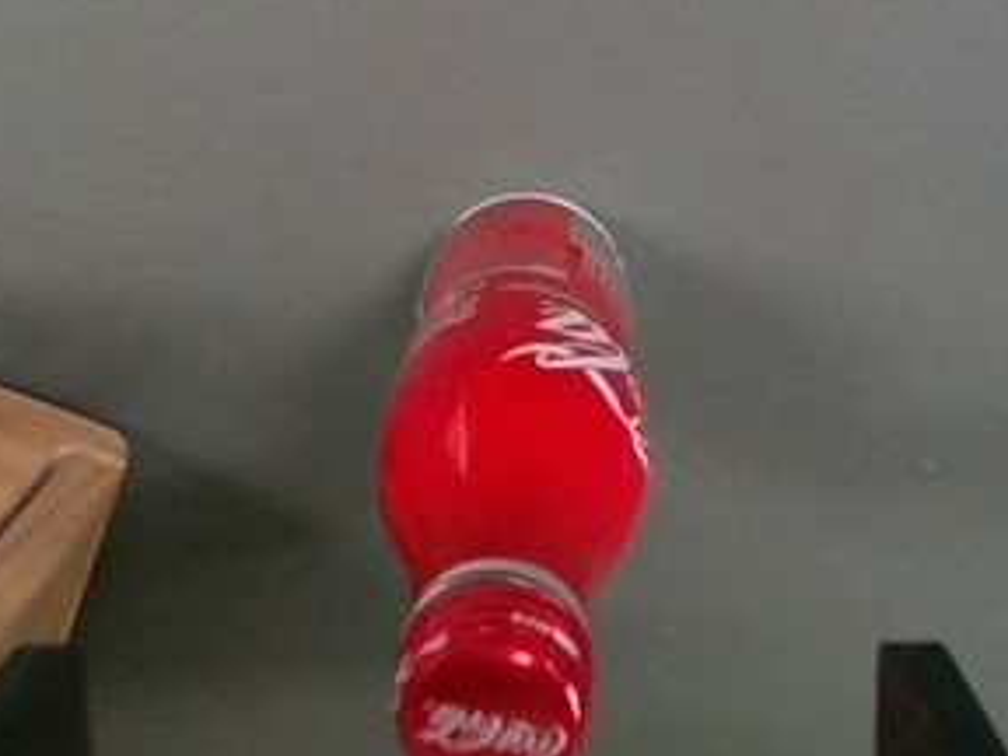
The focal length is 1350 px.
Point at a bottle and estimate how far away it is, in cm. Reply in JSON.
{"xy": [516, 456], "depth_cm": 23.4}
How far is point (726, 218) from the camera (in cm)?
35.6
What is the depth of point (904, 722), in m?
0.126
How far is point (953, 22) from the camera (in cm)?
34.2
